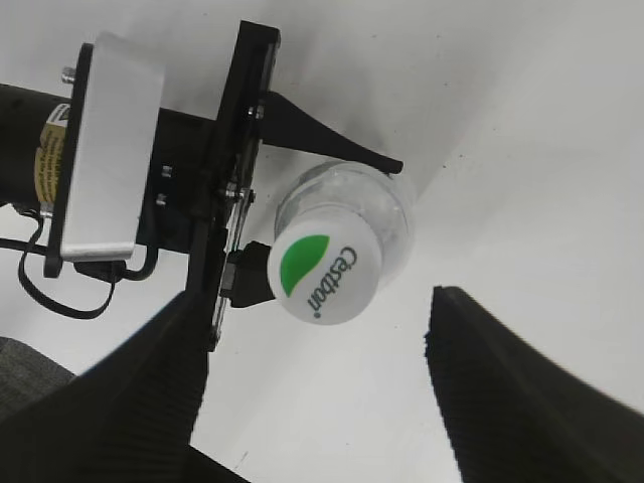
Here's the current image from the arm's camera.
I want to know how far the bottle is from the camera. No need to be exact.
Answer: Approximately 14 cm.
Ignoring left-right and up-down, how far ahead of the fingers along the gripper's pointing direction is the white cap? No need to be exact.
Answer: Approximately 2 cm.
